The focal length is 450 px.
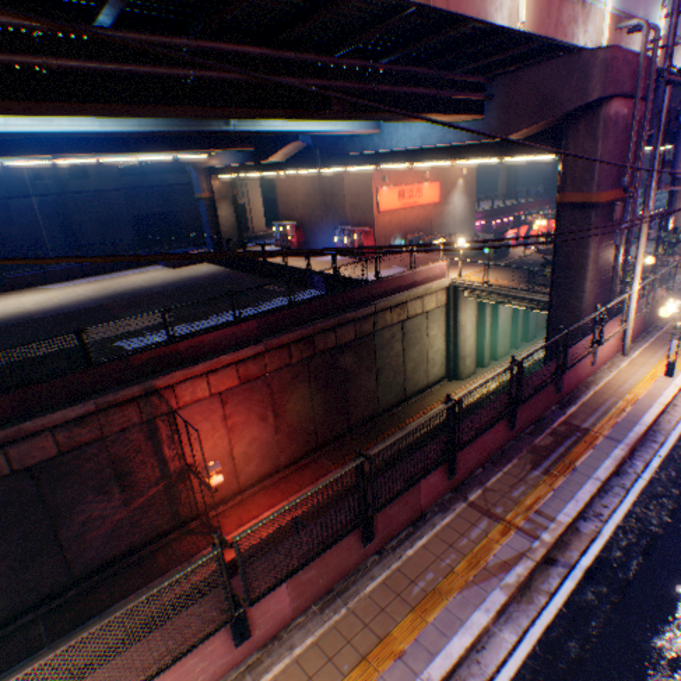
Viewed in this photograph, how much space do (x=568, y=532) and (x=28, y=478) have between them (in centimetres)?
1468

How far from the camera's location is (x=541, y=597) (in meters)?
7.01

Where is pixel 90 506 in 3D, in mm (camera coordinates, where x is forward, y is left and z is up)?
(15336, 8082, -5417)

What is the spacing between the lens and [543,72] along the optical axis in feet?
45.5

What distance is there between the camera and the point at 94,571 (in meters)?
15.9

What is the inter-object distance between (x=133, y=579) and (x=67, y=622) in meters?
1.96

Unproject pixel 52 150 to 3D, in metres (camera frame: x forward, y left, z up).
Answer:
(22.06, 13.47, 9.00)

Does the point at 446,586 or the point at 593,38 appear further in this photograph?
the point at 593,38

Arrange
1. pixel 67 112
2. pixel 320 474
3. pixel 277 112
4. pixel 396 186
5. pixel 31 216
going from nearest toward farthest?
pixel 67 112 < pixel 277 112 < pixel 320 474 < pixel 396 186 < pixel 31 216

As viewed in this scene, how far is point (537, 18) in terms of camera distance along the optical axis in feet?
36.3

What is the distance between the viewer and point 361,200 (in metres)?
31.5

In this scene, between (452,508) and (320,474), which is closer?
(452,508)

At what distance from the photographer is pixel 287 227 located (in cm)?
3823

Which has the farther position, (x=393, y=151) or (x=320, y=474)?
(x=393, y=151)

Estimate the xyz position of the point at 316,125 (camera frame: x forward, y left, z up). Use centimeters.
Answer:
(1783, 87, 860)

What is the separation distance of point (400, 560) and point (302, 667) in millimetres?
2263

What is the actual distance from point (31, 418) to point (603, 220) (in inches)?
754

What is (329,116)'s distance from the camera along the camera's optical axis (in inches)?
510

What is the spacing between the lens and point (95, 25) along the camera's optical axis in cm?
825

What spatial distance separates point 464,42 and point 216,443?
51.8 feet

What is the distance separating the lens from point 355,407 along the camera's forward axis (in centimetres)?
2231

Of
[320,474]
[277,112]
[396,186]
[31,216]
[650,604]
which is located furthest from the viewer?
[31,216]

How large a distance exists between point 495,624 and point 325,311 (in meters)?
14.6
